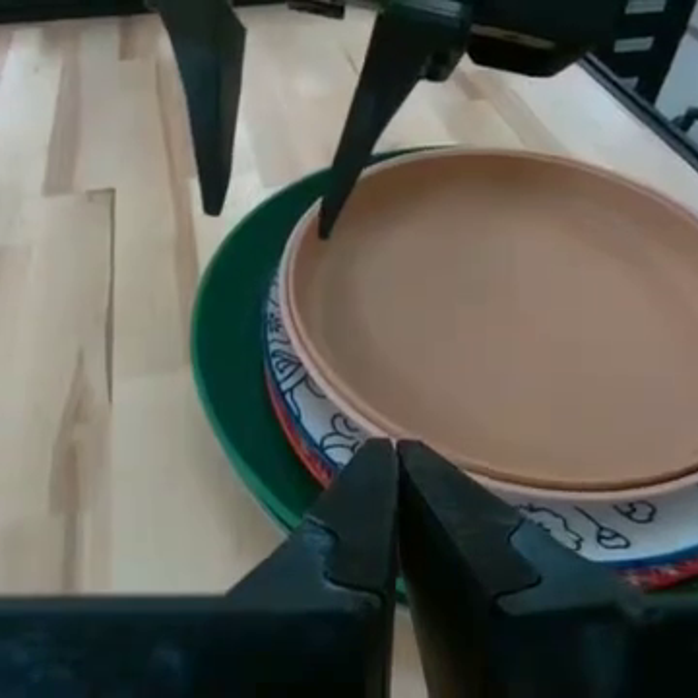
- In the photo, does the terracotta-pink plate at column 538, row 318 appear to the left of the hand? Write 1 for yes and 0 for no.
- 0
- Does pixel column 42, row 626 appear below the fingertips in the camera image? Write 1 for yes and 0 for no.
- 1.
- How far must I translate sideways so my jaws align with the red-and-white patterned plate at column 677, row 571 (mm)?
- 93 millimetres to the right.
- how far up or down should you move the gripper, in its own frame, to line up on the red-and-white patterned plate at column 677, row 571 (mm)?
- 71 millimetres down.
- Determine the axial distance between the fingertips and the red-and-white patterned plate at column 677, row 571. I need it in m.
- Approximately 0.060 metres.
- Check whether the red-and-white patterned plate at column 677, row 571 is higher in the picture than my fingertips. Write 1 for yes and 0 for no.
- 0.
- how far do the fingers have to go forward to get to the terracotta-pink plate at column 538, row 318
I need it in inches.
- Approximately 6.5 inches.
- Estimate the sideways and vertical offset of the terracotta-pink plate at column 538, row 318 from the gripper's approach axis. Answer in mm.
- 76 millimetres to the right / 23 millimetres down.
